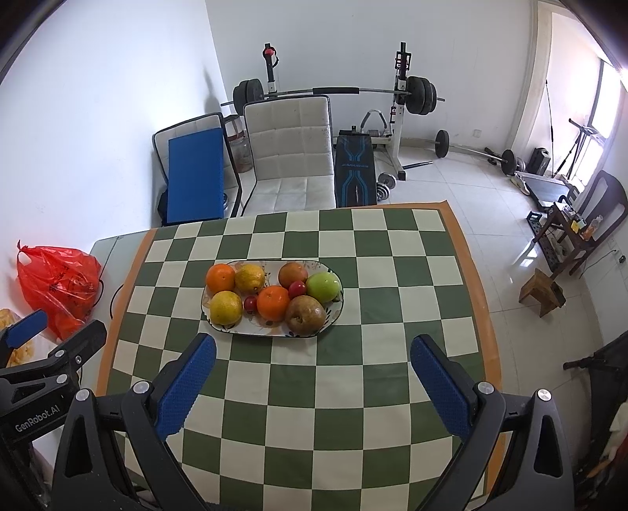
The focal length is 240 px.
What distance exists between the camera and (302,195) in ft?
3.538

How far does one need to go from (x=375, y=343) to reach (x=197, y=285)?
15.18 inches

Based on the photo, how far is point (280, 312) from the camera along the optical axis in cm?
39.8

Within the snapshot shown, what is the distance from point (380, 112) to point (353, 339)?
6.617ft

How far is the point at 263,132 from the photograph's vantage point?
977 mm

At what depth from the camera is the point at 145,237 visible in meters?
0.600

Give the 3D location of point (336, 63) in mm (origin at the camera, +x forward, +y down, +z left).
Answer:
(1389, -1597, -191)

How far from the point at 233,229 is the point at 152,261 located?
246mm

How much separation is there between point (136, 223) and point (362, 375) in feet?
3.610

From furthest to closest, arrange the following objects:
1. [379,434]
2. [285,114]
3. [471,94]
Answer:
1. [471,94]
2. [285,114]
3. [379,434]

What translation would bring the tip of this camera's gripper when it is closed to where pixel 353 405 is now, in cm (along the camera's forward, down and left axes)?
(21.3, 18.5, -6.6)

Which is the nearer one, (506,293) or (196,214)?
(196,214)

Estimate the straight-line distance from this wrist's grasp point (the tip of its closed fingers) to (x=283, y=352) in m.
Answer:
0.299

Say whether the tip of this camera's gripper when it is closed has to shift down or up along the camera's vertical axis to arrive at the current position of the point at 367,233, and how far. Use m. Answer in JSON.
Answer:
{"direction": "up", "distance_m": 0.113}

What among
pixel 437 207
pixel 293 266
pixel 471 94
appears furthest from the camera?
pixel 471 94

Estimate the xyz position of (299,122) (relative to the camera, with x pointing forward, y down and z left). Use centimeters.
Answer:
(94.2, -64.7, 5.4)

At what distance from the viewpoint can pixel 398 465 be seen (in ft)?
0.896

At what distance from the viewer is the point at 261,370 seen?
0.386m

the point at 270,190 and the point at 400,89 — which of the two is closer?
the point at 270,190

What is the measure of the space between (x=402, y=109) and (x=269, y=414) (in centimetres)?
203.2

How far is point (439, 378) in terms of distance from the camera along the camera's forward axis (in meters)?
0.079

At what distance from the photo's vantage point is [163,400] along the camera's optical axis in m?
0.061

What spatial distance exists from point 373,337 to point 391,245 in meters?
0.213

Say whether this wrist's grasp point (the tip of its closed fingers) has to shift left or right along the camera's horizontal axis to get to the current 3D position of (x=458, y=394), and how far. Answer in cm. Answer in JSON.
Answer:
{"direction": "right", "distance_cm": 5.0}

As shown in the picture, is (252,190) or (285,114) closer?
(285,114)

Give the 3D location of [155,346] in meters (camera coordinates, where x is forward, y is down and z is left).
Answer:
(0.414, 0.168, 0.331)

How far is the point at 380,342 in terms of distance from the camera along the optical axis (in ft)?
1.309
